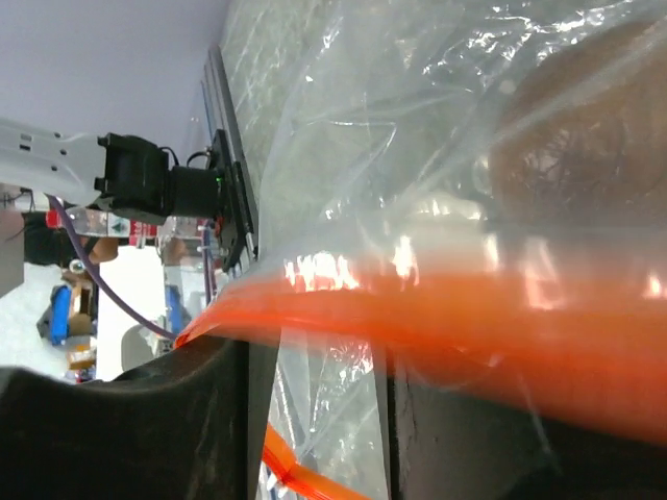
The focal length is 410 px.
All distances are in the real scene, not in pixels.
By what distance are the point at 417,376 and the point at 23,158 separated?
42.9 cm

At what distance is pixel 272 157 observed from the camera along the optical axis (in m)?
0.40

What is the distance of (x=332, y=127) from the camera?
29.3 cm

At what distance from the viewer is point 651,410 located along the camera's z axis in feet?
0.10

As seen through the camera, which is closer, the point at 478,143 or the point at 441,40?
the point at 478,143

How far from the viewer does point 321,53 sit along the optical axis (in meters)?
0.32

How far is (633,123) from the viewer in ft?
0.41

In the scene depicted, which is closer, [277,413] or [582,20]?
[582,20]

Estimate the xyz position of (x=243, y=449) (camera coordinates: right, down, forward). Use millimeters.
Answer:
(-21, 43, 86)

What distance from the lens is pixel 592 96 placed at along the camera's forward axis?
13.7 centimetres

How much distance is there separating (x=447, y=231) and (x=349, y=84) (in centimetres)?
14.1

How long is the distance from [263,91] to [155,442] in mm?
429

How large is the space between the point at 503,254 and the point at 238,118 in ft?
1.43

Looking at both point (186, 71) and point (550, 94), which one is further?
point (186, 71)

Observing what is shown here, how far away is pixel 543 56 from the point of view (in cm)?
15.4

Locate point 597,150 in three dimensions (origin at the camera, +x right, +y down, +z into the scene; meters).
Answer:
(0.084, -0.032, 0.133)

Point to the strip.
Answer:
[448, 313]

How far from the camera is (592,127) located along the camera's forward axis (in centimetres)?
13.6
